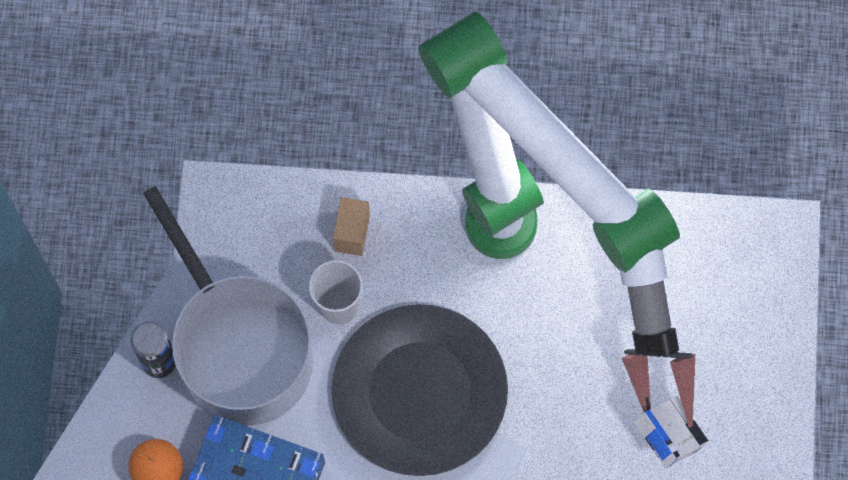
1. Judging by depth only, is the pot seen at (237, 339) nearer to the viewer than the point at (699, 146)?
yes
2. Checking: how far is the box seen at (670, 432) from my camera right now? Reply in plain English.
The box seen at (670, 432) sits 3.43 m from the camera.
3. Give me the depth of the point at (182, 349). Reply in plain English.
The camera sees the point at (182, 349) at a depth of 3.65 m.
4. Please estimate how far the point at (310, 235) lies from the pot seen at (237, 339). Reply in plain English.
The distance separating the point at (310, 235) and the pot seen at (237, 339) is roughly 0.20 m.
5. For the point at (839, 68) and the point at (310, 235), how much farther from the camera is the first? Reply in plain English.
In this image, the point at (839, 68) is behind the point at (310, 235) by roughly 0.98 m.
